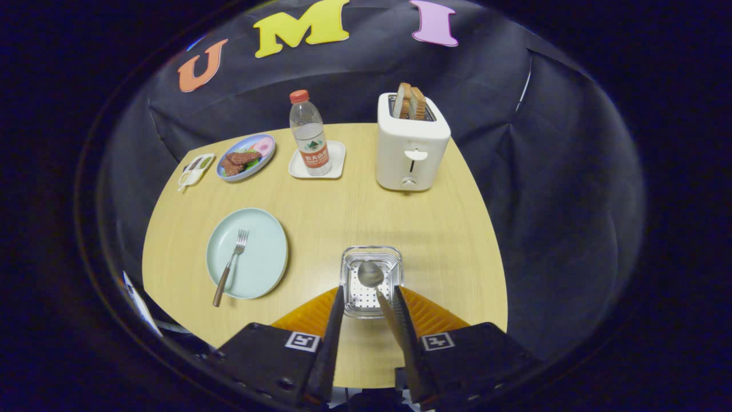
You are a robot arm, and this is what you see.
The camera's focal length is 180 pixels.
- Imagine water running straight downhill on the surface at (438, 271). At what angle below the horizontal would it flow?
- 0 deg
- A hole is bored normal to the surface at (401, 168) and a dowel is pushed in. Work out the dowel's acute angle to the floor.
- 1 deg
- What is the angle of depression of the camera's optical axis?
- 59 deg
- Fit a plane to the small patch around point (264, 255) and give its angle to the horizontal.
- 1 deg
